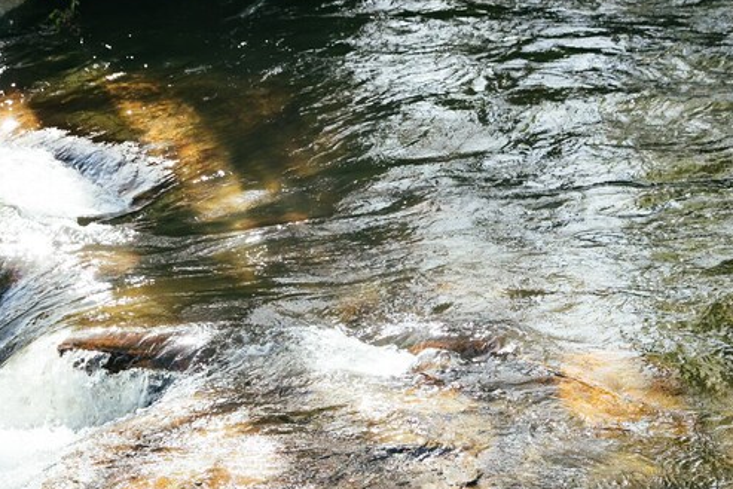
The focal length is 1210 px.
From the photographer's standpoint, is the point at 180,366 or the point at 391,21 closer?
the point at 180,366

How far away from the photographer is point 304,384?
5.83 meters

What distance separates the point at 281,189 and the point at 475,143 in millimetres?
1397

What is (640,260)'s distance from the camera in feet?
21.7

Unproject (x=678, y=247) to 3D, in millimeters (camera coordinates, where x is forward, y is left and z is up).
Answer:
(6692, -1753, -16)

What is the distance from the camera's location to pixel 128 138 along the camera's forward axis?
30.5 feet

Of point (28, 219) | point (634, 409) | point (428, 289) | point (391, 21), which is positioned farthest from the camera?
point (391, 21)

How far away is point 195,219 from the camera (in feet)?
26.2

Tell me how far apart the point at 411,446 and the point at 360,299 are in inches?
59.5

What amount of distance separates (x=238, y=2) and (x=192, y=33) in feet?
3.08

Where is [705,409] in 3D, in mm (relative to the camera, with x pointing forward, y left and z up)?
(5268, -1510, -734)

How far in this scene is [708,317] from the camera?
597cm

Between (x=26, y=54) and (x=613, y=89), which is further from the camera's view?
(x=26, y=54)

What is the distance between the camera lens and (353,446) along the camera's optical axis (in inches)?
208

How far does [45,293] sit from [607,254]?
330 centimetres

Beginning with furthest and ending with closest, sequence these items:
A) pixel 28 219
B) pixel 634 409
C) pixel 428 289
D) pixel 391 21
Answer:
1. pixel 391 21
2. pixel 28 219
3. pixel 428 289
4. pixel 634 409

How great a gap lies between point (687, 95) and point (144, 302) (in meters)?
4.23

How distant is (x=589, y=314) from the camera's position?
6151mm

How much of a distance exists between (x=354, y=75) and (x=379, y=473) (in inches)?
212

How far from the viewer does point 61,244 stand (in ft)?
25.5

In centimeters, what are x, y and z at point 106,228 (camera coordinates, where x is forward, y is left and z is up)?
(804, 170, 10)

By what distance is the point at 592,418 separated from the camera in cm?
530

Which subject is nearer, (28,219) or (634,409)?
(634,409)
